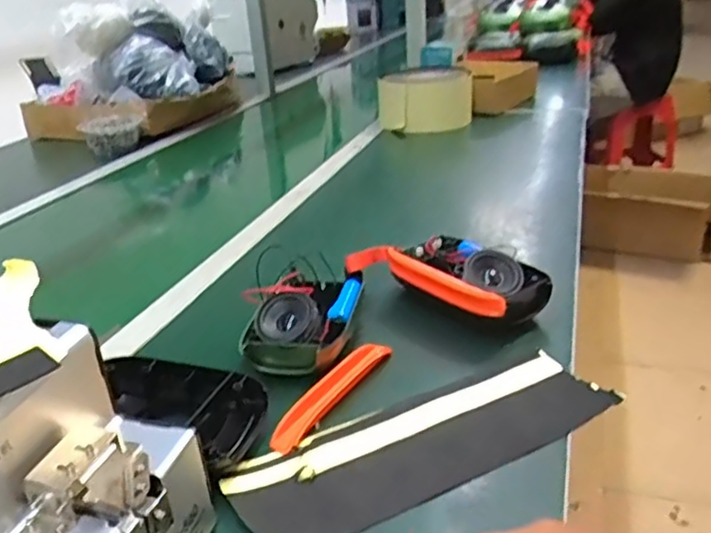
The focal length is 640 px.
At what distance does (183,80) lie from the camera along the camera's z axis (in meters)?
1.548

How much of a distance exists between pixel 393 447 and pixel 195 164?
4.356 feet

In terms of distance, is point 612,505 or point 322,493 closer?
point 322,493

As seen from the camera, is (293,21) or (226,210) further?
(293,21)

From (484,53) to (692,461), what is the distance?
132.6cm

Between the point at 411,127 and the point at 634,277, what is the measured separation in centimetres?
153.1

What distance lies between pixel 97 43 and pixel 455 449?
1438 mm

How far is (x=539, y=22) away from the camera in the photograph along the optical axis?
7.416 feet

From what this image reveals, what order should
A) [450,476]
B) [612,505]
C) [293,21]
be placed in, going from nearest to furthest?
[450,476], [612,505], [293,21]

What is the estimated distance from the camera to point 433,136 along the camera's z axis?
1321 millimetres

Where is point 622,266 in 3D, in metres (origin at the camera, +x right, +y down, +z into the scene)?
(1.037, 0.001, 2.524)

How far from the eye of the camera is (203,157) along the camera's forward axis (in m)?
1.660

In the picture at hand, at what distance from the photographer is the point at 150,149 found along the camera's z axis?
1.481 m

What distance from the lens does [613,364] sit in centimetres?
181.6

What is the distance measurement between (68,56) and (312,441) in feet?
4.687

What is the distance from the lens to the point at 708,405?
66.32 inches

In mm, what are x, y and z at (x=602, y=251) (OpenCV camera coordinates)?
(963, -57, 2529)

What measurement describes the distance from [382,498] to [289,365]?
0.161m

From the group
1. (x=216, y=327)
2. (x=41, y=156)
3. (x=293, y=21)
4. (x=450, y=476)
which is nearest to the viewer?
(x=450, y=476)

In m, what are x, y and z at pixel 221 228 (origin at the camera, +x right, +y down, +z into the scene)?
(-0.432, -0.122, 2.043)

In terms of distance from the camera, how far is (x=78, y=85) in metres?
1.514

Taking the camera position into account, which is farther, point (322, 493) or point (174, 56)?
point (174, 56)

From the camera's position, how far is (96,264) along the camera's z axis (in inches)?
67.36
